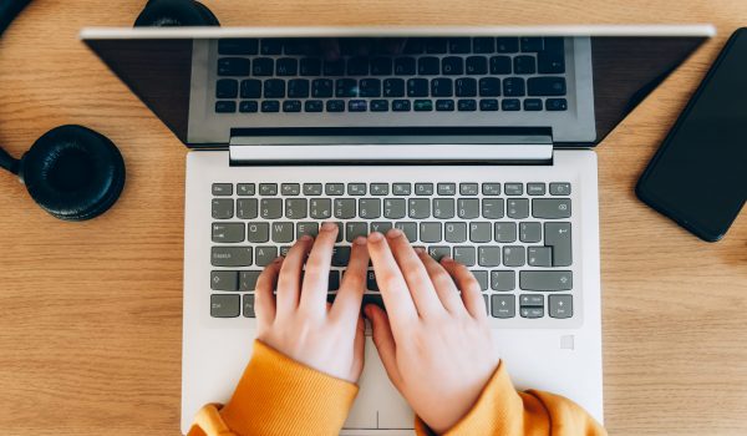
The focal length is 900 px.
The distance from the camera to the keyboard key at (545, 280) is 662 mm.
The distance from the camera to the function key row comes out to 672 mm.
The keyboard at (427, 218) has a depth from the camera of 669 mm.
